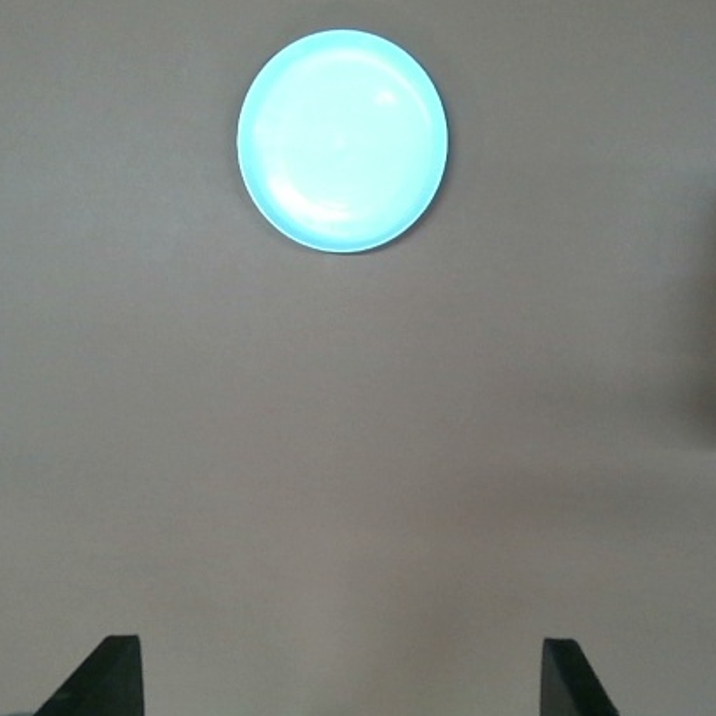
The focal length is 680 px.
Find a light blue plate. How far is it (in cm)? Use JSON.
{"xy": [340, 123], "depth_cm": 59.9}
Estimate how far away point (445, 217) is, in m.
0.619
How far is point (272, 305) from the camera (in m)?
0.642
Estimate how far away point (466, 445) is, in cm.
66.1
